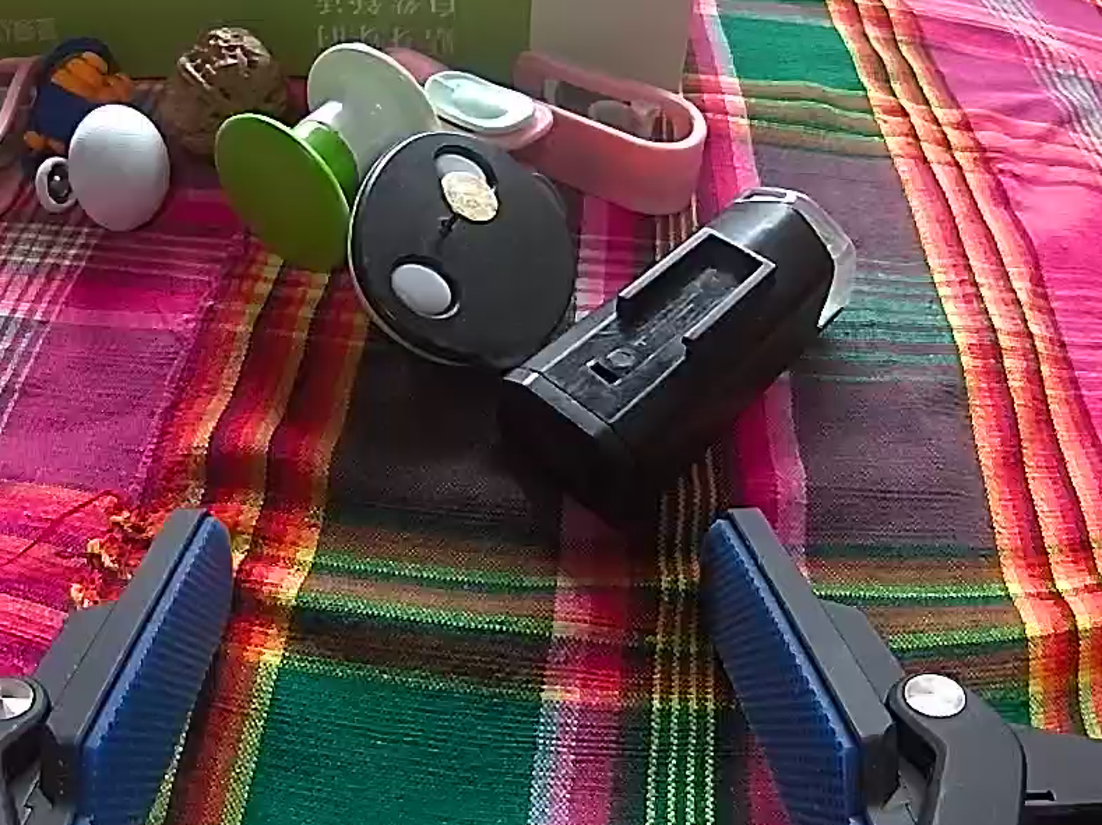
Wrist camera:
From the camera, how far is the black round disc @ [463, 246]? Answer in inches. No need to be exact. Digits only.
6
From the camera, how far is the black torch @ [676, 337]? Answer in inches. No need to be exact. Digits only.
5
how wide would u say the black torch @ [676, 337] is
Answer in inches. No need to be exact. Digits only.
1
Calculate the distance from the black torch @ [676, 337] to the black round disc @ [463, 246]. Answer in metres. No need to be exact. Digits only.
0.04
